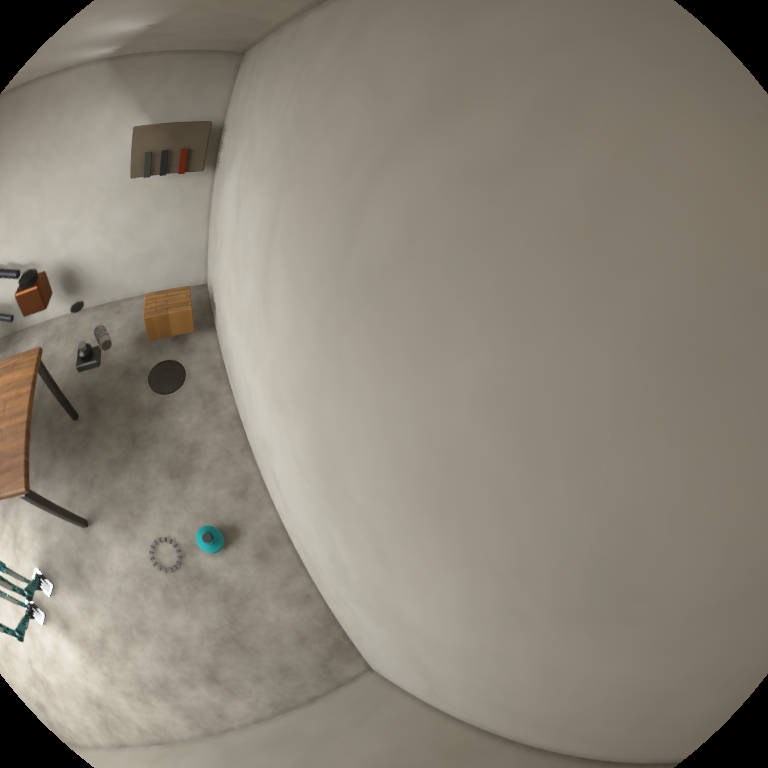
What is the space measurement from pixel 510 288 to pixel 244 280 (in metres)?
1.212

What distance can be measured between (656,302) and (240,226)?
145.9 centimetres

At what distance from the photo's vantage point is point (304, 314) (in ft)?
2.187

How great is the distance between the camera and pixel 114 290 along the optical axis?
2.020 m

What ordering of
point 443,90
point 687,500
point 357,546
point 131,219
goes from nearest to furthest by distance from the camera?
point 687,500
point 443,90
point 357,546
point 131,219

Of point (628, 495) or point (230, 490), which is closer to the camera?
point (628, 495)

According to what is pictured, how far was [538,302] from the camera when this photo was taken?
0.798 ft

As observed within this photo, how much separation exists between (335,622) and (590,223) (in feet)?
7.231

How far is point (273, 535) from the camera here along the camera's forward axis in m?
1.684

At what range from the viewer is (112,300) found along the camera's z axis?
2078mm

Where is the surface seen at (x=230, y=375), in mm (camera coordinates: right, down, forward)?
(-1224, -68, 2091)

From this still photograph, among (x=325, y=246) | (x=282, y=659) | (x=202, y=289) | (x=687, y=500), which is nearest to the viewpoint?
(x=687, y=500)

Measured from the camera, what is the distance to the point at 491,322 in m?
0.292

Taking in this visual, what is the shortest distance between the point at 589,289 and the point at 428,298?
20.0cm

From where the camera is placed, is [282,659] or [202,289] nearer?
[282,659]

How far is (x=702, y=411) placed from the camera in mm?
131

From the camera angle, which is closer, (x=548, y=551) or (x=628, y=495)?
(x=628, y=495)

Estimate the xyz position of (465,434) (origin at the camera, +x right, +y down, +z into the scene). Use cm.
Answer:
(10.4, 6.4, 35.5)

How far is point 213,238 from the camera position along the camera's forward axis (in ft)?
6.536

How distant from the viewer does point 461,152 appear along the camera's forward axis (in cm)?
25.2

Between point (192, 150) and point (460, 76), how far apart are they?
2451mm

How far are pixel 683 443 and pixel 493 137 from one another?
35.0 centimetres

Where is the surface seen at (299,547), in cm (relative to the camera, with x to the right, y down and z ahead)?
(-52.4, 101.3, 155.0)
